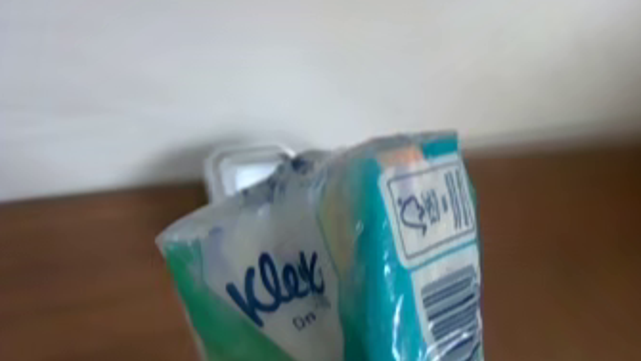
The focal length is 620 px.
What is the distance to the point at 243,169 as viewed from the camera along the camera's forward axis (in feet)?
1.912

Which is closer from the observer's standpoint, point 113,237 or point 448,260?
point 448,260

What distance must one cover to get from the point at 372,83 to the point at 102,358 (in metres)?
0.341

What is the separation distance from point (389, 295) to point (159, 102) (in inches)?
19.45

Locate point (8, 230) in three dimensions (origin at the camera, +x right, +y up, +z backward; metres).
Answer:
(-0.265, -0.044, -0.586)

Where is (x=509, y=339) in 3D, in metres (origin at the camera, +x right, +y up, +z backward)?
(0.211, -0.177, -0.663)

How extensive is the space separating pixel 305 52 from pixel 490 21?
0.184 meters

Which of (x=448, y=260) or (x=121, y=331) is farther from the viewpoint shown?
(x=121, y=331)

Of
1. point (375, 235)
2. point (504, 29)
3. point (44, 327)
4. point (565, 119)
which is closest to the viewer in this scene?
point (375, 235)

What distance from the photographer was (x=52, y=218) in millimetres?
603

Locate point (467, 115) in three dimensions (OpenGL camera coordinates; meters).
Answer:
(0.175, 0.077, -0.719)

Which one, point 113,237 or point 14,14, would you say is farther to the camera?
point 113,237

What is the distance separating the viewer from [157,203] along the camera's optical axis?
0.641m

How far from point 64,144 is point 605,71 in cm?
60.1

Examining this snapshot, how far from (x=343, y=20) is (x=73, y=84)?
0.215 m

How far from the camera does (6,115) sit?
51.6cm

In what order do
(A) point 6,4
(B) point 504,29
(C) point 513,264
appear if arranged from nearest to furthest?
1. (A) point 6,4
2. (B) point 504,29
3. (C) point 513,264

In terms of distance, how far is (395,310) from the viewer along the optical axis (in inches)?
3.27

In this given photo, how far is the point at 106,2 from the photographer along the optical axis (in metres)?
0.455

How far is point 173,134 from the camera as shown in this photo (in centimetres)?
59.1

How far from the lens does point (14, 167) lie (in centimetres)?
56.8

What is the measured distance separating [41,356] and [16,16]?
0.866 ft

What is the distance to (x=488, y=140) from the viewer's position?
78.8 cm
